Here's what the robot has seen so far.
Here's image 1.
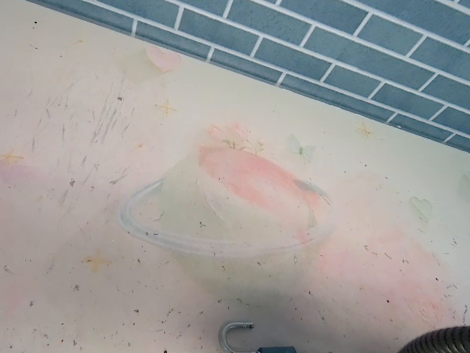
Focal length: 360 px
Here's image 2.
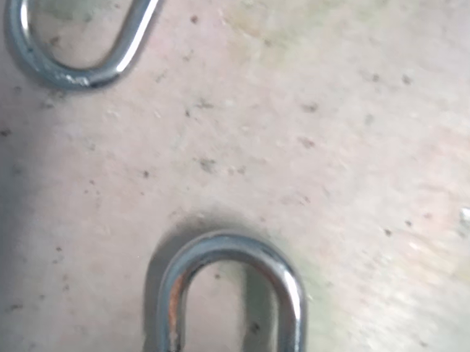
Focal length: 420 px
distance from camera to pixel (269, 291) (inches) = 3.7
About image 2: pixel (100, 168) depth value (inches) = 3.6
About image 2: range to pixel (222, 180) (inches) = 3.6
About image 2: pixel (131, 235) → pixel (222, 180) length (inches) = 0.9
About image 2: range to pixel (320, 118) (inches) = 3.6
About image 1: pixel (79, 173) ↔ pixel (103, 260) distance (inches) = 3.8
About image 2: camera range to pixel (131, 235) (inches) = 3.6
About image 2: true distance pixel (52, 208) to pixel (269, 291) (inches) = 2.0
